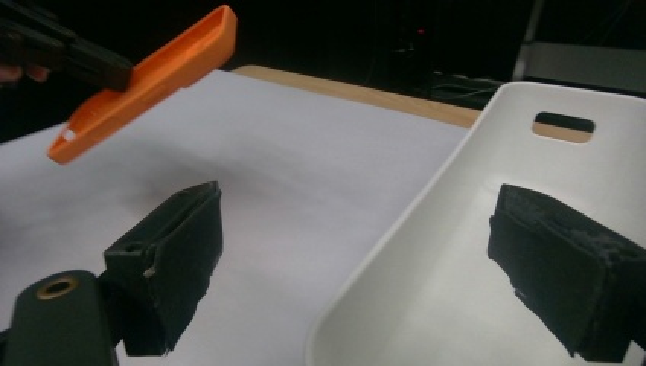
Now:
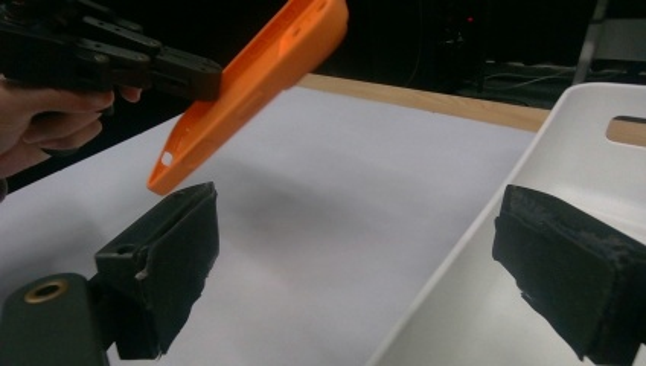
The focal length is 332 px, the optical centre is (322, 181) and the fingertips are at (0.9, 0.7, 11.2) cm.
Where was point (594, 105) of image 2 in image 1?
[523, 101]
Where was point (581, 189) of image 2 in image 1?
[512, 176]
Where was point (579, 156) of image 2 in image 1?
[510, 147]
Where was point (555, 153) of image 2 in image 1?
[490, 143]
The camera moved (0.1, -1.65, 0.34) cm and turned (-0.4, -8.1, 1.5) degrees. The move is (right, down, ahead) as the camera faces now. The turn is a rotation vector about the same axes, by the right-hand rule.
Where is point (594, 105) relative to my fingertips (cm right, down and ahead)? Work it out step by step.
In image 1: (523, 101)
Lens distortion: small, but there's too little parallax to triangulate reliably
Estimated depth ≈ 23.6 cm
Right of the camera ≈ 19.6 cm
Down from the camera ≈ -5.5 cm
Offset = (right, down, depth) − fingertips = (19.6, -5.5, 23.6) − (0.9, 0.7, 11.2) = (18.7, -6.2, 12.4) cm
Would closing now pinch that exact spot? no
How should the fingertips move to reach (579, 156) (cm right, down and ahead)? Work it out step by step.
In image 1: (510, 147)
Lens distortion: small
Corrected for the turn = (510, 147) rotated by (0.4, 8.1, -1.5) degrees = (577, 135)
Disparity in y = 135 − 156 = -21 px
Pixels from centre = 135 − 181 = -46 px
Depth = (focal length × move down − pixels from centre × move ahead) ÷ disparity = (332 × (-1.65) − (-46) × 0.34) ÷ (-21) = (-547.8 − (-15.64)) ÷ (-21) = -532.16 ÷ (-21) = 25.3 cm
Right of the camera ≈ 19.8 cm
Down from the camera ≈ -2.0 cm
Offset = (right, down, depth) − fingertips = (19.8, -2.0, 25.3) − (0.9, 0.7, 11.2) = (18.9, -2.7, 14.1) cm
Would closing now pinch that exact spot? no
